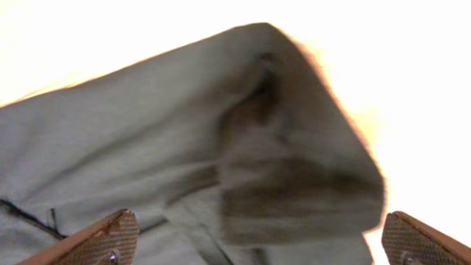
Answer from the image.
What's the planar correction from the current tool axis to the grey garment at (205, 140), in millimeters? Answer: left 45 and down 29
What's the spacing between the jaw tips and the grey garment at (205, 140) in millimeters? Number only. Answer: 131
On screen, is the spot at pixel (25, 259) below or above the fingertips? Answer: below
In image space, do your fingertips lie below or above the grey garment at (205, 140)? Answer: below
